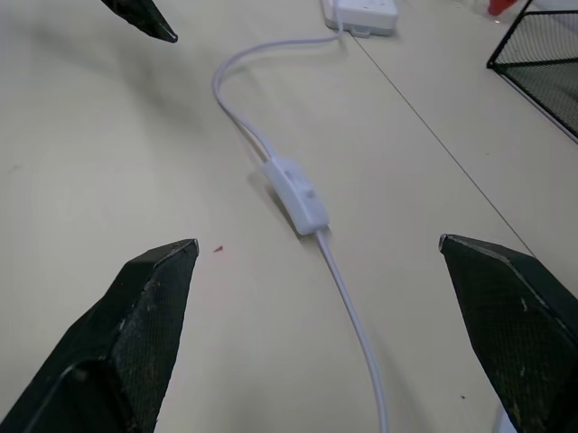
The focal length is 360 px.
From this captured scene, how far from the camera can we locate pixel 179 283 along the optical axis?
87 millimetres

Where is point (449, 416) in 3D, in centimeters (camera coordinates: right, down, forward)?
(8.8, 10.7, 19.0)

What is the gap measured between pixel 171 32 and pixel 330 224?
0.590 feet

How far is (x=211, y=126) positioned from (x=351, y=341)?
19.6 centimetres

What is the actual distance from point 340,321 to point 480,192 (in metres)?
0.191

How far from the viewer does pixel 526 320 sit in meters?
0.066

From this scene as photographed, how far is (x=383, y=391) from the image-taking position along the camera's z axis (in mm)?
192

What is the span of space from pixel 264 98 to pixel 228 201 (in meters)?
0.124

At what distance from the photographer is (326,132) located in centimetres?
31.7

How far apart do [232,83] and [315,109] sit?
81mm

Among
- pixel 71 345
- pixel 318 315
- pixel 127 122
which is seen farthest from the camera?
pixel 127 122

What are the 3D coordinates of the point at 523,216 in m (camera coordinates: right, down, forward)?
(0.203, 0.001, 0.303)

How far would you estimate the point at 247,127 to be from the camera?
29.9 centimetres

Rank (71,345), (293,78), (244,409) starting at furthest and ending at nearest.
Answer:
(293,78)
(244,409)
(71,345)

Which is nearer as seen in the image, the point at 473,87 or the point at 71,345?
the point at 71,345

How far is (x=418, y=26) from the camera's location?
19.31 inches

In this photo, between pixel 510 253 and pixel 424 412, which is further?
pixel 424 412

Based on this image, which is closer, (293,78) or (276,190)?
(276,190)

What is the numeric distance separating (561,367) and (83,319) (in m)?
0.081

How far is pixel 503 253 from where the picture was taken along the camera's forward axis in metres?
0.077

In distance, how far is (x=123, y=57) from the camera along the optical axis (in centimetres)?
32.7

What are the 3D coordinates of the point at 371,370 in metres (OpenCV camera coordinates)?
(0.048, 0.085, 0.198)

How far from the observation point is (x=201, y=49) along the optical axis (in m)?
0.358
